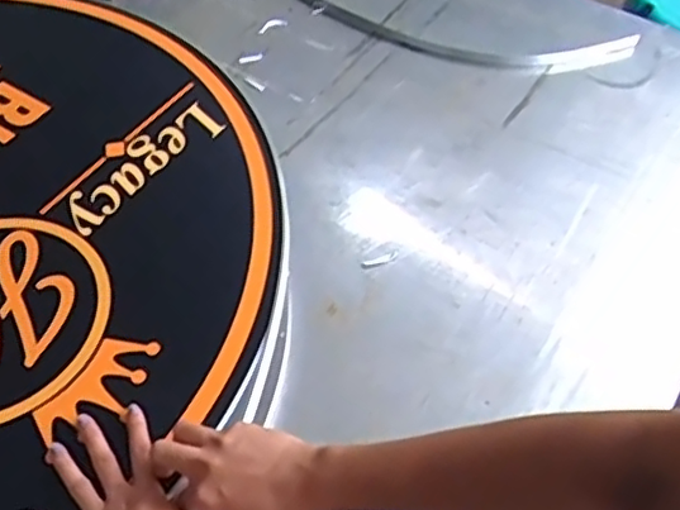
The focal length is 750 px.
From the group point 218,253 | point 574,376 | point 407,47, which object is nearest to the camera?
point 218,253

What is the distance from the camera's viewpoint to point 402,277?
3.129ft

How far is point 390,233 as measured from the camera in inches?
39.34

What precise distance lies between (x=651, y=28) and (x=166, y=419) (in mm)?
1068

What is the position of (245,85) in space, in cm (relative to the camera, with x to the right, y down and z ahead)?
(-15.4, -27.6, 120.3)

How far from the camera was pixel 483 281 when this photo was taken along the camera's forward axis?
95.3 centimetres

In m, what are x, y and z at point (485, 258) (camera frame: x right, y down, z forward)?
(0.188, 0.005, 0.977)

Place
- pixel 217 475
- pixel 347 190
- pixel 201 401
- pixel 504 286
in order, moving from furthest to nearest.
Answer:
pixel 347 190 > pixel 504 286 > pixel 201 401 > pixel 217 475

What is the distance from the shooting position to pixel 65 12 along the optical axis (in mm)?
1026

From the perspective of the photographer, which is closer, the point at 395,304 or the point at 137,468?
the point at 137,468

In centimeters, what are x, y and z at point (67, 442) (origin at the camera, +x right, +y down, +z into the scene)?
(-23.0, 15.8, 62.8)

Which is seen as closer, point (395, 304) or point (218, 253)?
point (218, 253)

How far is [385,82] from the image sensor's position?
1.19 meters

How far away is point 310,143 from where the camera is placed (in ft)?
3.62

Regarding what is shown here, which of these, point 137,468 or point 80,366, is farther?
point 80,366

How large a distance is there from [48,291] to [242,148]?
279 millimetres

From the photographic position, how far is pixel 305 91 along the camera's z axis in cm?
122.8

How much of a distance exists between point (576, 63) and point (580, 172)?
236 mm

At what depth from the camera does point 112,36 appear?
39.52 inches

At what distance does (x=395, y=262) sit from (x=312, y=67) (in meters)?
0.46

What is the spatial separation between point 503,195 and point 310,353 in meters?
0.38

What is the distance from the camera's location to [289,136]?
112.9 cm

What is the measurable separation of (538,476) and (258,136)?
0.54 m
